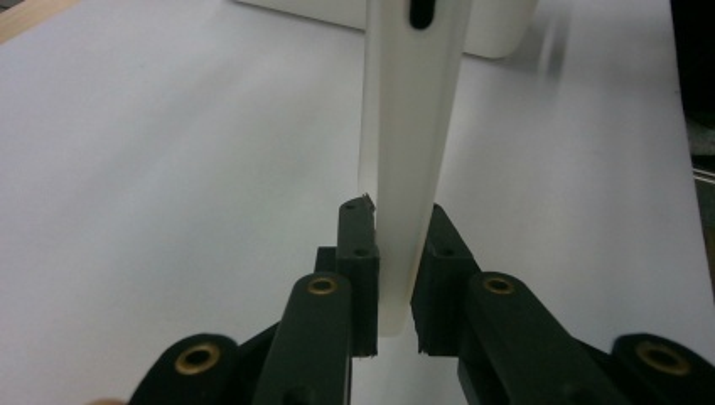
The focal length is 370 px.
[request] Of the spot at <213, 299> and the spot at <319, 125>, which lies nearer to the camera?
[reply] Should be the spot at <213, 299>.
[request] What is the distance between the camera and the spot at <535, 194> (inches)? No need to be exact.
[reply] It's roughly 8 in from the lens.
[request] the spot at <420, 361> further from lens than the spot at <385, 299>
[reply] yes
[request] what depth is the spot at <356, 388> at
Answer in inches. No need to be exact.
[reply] About 6 in from the camera.
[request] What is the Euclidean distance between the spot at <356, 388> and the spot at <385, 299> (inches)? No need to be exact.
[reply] Straight line: 3 in.
